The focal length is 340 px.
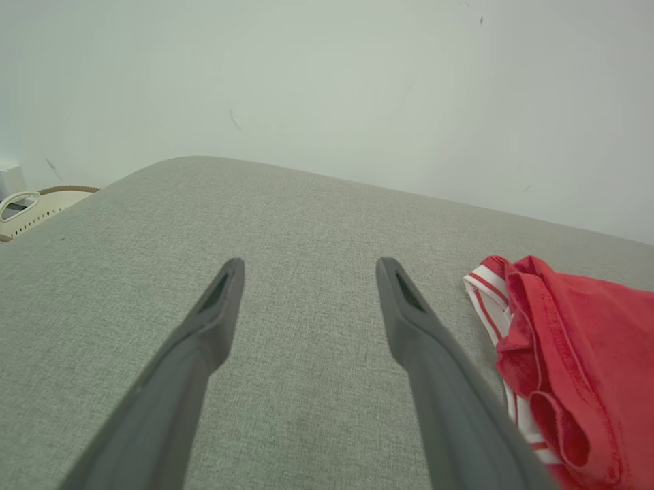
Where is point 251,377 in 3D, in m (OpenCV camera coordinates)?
(-0.045, 0.079, 0.197)

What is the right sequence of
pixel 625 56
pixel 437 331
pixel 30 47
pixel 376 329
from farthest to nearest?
pixel 30 47 → pixel 625 56 → pixel 376 329 → pixel 437 331

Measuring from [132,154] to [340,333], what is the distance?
0.673 meters

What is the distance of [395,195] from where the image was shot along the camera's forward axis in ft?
1.455

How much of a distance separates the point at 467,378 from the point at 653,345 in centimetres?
24.7

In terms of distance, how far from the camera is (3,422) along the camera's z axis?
16.0 cm

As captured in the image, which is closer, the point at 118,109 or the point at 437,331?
the point at 437,331

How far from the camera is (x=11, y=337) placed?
0.643ft

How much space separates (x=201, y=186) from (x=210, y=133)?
11.91 inches

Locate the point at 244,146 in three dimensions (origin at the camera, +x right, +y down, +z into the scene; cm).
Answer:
(-16.5, -19.6, 64.3)

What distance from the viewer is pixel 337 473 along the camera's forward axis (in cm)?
16.8

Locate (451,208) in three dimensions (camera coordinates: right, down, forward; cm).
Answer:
(15.8, -4.7, 43.5)

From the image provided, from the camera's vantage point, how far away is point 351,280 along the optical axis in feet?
0.899

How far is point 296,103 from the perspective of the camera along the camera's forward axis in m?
0.595

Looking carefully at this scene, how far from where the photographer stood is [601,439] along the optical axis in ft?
0.534

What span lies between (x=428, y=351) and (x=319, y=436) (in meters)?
0.132

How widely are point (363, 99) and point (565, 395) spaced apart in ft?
1.731

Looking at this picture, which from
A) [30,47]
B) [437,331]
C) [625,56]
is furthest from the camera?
[30,47]

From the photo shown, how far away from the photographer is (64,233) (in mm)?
288

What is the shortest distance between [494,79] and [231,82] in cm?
45.1

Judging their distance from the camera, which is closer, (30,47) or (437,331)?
(437,331)

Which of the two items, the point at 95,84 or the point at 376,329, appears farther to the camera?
the point at 95,84

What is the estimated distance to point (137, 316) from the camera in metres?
0.219
